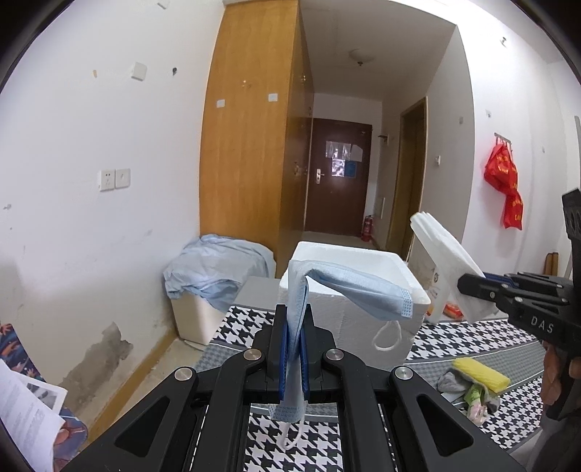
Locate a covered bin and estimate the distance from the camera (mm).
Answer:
(210, 283), 1073 mm

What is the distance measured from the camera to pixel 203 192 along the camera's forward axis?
4.752 ft

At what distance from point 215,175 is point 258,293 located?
45.53 inches

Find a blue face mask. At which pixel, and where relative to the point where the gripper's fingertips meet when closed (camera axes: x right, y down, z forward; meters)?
[359, 291], offset (0.037, -0.014, -0.014)

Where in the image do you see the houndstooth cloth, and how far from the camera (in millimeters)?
(471, 338), 358 millimeters

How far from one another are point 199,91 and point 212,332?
1.548 meters

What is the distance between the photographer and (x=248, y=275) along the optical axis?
1.185 m

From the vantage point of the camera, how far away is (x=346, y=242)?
11.590 feet

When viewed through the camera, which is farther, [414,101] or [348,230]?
[348,230]

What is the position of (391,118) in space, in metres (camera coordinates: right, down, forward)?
(1.495, -2.010, 2.668)

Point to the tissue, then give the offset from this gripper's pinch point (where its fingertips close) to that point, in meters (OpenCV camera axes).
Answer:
(447, 254), offset (0.142, -0.033, 0.038)

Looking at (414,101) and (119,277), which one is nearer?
(119,277)

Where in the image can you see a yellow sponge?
(481, 374)

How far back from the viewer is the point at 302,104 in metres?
1.860

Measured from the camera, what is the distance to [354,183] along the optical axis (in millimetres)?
3663

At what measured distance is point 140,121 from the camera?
0.736m

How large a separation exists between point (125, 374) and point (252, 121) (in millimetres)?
1653

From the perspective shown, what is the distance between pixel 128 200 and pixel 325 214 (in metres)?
3.410

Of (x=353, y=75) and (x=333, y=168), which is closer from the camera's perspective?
(x=353, y=75)

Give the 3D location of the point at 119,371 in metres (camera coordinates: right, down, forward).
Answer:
(-0.847, 0.584, 0.733)

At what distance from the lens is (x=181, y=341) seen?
125.9 cm

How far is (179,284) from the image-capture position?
108.2 centimetres

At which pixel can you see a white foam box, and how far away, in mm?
(349, 320), 236 mm
